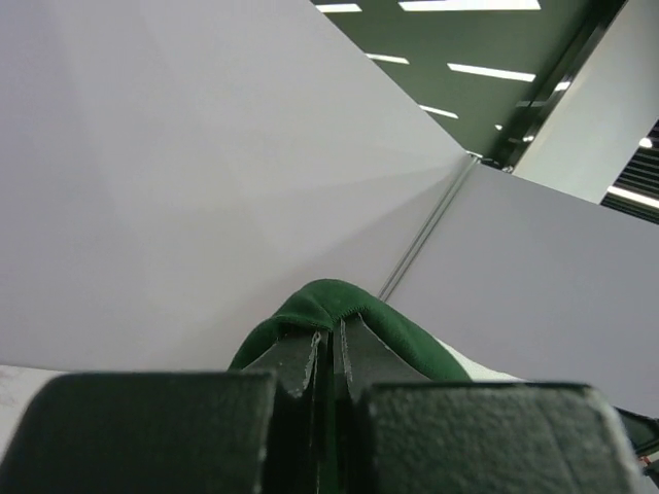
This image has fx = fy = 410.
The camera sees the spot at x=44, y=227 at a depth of 727mm.
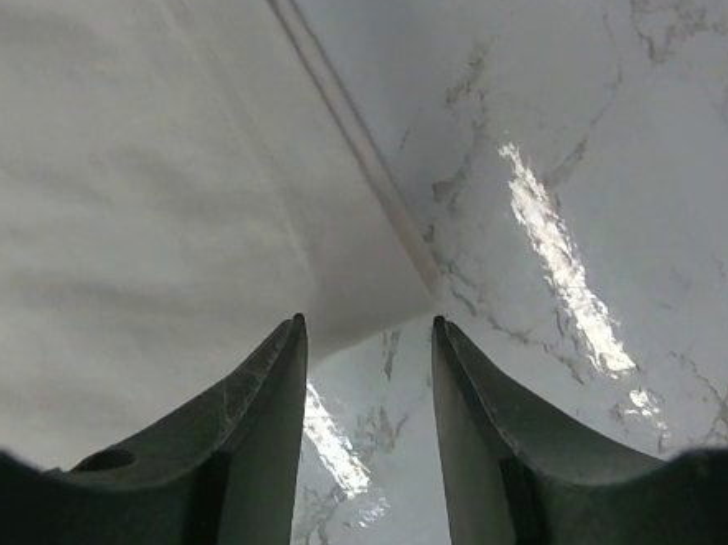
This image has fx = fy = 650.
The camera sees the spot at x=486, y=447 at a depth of 80mm.
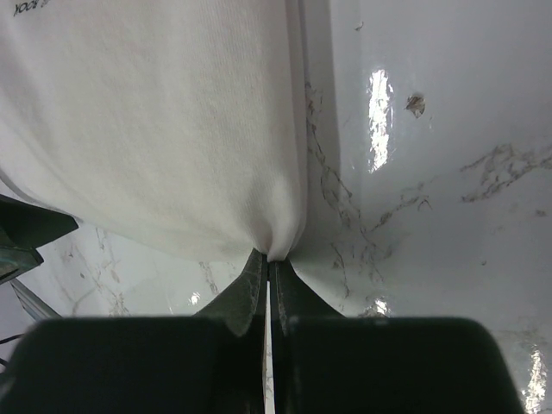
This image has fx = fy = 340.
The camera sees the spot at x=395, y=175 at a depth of 105mm.
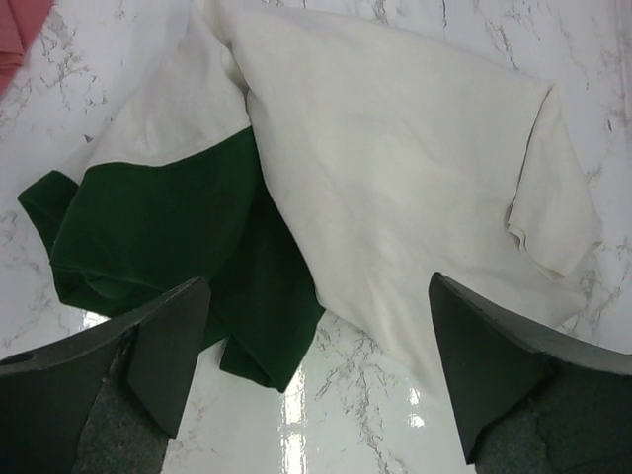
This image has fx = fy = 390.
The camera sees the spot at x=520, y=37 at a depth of 414mm.
